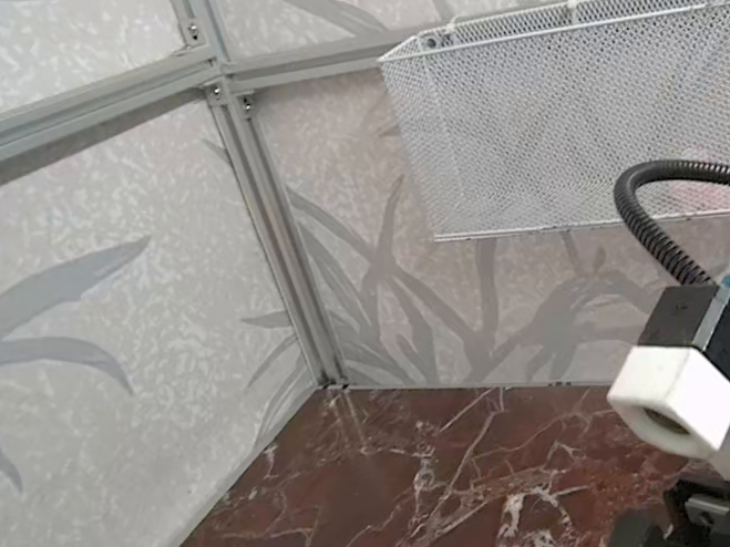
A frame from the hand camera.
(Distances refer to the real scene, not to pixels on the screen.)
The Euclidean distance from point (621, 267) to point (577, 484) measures 24.8cm.
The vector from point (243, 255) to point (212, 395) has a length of 15.8cm.
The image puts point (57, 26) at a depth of 78.9cm.
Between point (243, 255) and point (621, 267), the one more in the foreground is point (621, 267).
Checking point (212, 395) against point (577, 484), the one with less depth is point (577, 484).
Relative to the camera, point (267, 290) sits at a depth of 99.9cm.
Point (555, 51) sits 68.7cm from the camera.
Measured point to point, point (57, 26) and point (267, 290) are 35.0cm apart.
